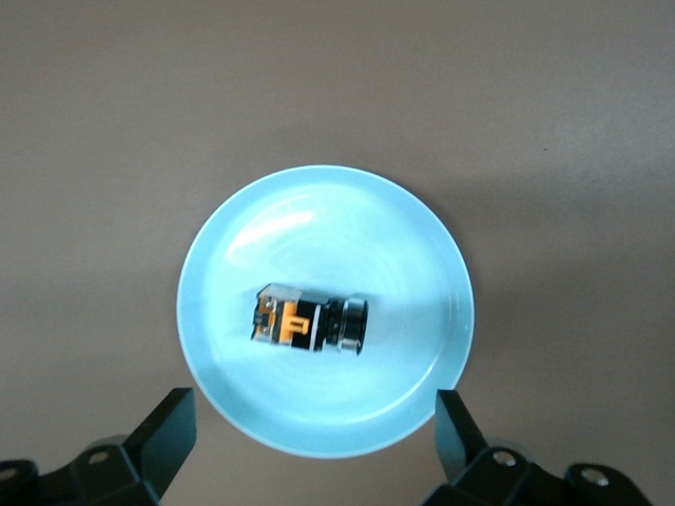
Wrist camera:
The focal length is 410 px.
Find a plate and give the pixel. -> (212, 369)
